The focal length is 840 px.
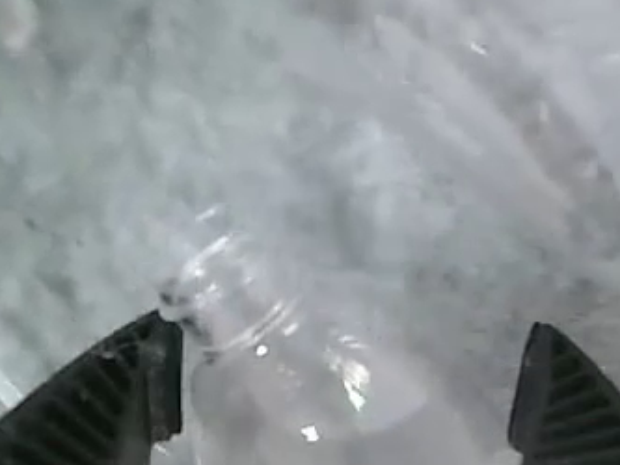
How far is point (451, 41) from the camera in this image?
0.436 feet

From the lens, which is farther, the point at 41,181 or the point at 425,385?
the point at 425,385

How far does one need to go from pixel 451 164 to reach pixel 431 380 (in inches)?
1.63

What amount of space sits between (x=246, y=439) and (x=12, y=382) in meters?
0.043

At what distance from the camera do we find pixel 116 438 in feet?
0.339

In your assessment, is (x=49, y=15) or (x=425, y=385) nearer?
(x=49, y=15)

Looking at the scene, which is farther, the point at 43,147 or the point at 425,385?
the point at 425,385

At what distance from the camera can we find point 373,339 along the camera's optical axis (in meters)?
0.151

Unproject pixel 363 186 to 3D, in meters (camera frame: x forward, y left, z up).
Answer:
(0.141, -0.009, 0.008)

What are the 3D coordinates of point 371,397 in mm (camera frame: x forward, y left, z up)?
(156, -11, -30)

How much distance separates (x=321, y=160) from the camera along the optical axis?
13.8 centimetres

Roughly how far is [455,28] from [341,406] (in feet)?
0.230

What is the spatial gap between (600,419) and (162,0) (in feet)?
0.276

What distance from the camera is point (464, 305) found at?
15.1 cm

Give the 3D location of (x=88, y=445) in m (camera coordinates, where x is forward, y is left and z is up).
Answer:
(0.101, 0.027, -0.026)

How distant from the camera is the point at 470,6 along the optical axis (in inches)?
5.16

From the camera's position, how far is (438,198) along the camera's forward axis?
143mm

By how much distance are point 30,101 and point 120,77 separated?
14 millimetres

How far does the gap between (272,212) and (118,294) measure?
3.0cm

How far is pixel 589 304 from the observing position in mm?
154

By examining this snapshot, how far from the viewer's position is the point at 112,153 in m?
0.133
